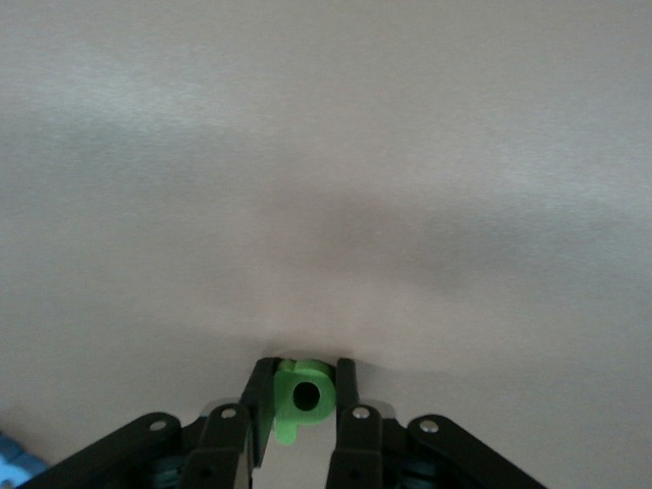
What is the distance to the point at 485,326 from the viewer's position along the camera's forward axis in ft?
0.496

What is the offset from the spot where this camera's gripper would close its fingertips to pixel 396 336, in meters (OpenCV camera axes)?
(0.037, -0.028, -0.011)

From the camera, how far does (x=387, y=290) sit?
150 mm

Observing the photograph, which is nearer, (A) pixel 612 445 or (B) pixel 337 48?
(B) pixel 337 48

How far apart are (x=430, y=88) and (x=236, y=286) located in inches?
3.95

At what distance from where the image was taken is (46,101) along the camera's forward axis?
0.140 metres

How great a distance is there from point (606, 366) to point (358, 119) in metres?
0.135

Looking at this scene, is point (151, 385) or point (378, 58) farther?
point (151, 385)

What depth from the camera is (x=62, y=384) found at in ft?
0.525

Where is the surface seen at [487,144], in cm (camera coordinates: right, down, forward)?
(5.6, -3.7, 13.9)

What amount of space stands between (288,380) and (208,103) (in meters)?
0.105

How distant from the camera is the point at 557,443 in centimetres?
16.0

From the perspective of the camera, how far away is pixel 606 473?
16.2 cm

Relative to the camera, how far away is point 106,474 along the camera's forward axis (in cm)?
9.1

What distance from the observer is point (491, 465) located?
0.309ft

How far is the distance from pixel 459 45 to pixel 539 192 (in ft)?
0.192

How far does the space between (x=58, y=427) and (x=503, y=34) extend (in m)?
0.229

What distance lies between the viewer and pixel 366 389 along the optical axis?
158 mm

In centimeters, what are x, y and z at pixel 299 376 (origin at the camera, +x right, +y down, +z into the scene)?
(-1.1, 4.8, 14.9)

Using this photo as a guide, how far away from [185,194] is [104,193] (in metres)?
0.031

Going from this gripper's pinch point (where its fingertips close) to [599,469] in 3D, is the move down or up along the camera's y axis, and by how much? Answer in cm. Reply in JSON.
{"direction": "down", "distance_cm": 2.9}

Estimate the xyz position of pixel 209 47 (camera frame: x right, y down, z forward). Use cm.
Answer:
(-4.1, -7.0, 13.5)

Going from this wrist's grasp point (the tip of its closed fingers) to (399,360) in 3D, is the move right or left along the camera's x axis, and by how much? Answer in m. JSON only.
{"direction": "right", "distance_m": 0.038}

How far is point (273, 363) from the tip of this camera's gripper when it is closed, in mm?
23
